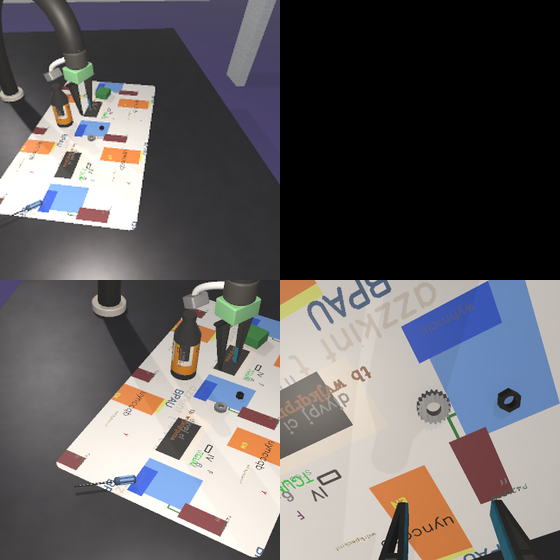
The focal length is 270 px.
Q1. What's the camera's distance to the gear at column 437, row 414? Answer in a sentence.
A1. The gear at column 437, row 414 has a depth from the camera of 8.9 inches.

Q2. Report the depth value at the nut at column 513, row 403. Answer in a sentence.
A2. The picture puts the nut at column 513, row 403 at a depth of 8.9 inches.

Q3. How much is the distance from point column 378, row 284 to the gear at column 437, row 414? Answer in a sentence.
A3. Measured point to point, point column 378, row 284 and the gear at column 437, row 414 are 4.1 inches apart.

